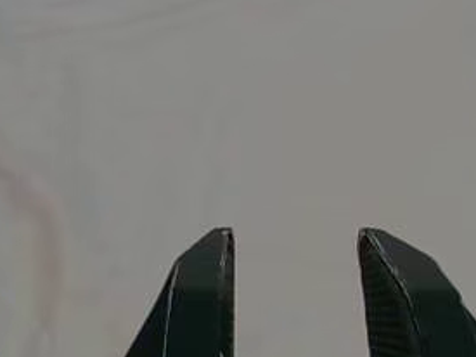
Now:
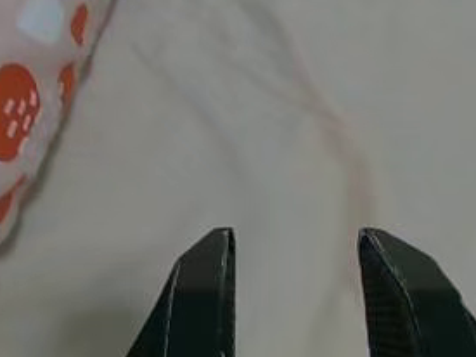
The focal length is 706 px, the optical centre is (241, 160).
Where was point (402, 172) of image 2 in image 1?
[90, 212]
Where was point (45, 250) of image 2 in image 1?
out of view
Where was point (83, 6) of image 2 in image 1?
out of view
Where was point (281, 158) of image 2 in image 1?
out of view
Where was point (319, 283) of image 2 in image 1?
[16, 333]
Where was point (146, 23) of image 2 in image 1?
out of view
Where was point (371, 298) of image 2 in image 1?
on the gripper
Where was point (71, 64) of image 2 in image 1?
out of view
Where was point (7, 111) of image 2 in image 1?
out of view
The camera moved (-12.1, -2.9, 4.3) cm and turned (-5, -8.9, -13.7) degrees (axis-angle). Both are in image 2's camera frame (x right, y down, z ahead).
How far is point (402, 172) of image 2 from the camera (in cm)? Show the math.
In image 1: (90, 212)
Lens distortion: small
Without the rotation = (90, 212) rotated by (5, 8.9, 13.7) degrees = (200, 127)
Parallax in x = 200 - 402 = -202 px
Pixels from centre = 200 - 241 = -41 px
Depth = (focal length * move right - pixels from centre * move ahead) / parallax = (706 * (-12.1) - (-41) * 4.3) / (-202) = (-8542.6 - (-176.3)) / (-202) = -8366.3 / (-202) = 41.4 cm
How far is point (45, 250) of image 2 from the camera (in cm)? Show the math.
In image 1: out of view, so can't triangulate
Estimated depth ~ 37.5 cm
